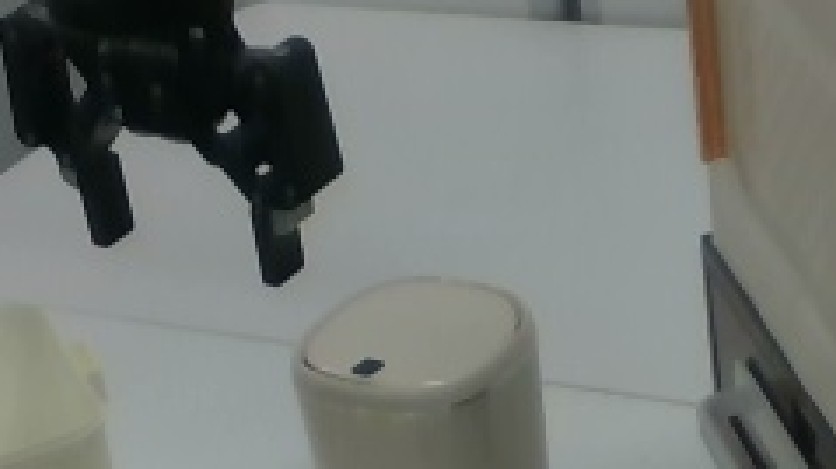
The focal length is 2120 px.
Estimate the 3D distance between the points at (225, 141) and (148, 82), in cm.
3.7
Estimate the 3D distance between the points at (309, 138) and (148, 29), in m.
0.077
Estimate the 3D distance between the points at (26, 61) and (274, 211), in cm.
12.4
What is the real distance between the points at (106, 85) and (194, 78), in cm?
4.0
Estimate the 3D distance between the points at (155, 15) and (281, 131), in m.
0.064
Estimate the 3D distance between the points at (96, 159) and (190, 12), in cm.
11.4
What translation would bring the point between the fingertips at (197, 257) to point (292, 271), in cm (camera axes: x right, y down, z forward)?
4.3, 0.9, -3.3
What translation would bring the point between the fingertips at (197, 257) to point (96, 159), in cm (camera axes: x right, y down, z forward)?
-4.3, -4.1, -0.3
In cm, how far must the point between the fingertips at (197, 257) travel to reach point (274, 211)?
6.3
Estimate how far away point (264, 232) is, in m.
0.860
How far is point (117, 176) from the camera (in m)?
0.914
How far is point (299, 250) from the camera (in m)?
0.874
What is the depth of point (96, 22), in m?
0.806
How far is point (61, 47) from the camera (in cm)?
87.0
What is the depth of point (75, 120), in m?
0.871
